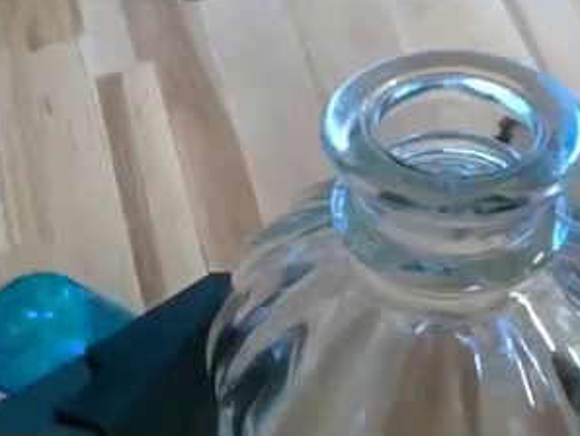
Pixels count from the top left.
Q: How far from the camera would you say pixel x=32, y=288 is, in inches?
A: 13.3 inches
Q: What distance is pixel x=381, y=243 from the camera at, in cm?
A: 7.2 centimetres
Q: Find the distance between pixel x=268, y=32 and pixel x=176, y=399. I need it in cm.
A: 42.9 centimetres
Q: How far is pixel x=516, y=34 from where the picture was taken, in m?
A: 0.454 metres
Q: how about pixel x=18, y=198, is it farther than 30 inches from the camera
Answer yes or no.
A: No
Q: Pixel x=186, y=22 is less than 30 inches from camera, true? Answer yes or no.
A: Yes
